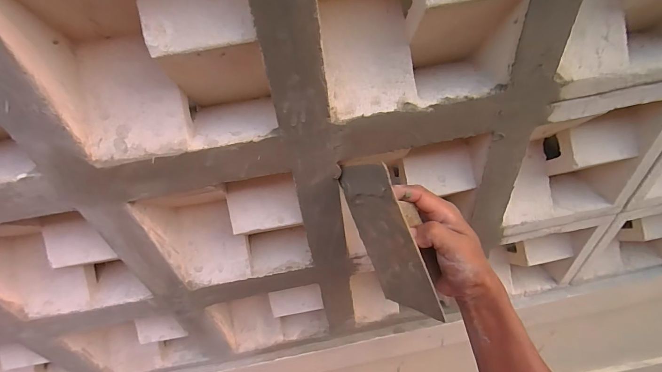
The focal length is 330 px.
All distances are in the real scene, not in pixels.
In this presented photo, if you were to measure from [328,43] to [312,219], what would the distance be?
0.585 feet

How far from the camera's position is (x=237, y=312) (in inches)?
21.59

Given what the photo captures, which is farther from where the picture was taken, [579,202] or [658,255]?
[658,255]

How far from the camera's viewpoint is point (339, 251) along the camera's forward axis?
0.412 m

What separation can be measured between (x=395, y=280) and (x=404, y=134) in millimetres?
151

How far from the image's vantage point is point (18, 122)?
248 mm

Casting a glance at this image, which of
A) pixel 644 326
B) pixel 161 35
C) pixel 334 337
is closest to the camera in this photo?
pixel 161 35

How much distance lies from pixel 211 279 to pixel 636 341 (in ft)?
4.153

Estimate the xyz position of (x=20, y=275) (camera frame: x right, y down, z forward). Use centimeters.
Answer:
(-37.8, 10.9, 40.6)

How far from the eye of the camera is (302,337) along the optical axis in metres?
0.558

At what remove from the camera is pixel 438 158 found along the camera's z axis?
38.1cm

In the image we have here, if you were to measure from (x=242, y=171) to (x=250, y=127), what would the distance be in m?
0.042

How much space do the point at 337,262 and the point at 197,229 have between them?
0.182 metres

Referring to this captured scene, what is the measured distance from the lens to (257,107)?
1.055 feet

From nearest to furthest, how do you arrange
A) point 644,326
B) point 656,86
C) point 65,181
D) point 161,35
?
point 161,35 < point 65,181 < point 656,86 < point 644,326

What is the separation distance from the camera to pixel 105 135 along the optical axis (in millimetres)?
281

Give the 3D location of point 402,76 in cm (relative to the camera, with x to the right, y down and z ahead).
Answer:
(6.3, -9.7, 29.4)

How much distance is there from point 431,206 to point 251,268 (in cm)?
24.4

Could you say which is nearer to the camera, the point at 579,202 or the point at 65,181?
the point at 65,181

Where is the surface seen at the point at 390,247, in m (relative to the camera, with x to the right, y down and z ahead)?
(0.058, 0.060, 0.324)

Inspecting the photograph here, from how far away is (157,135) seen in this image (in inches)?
11.28

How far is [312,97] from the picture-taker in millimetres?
271
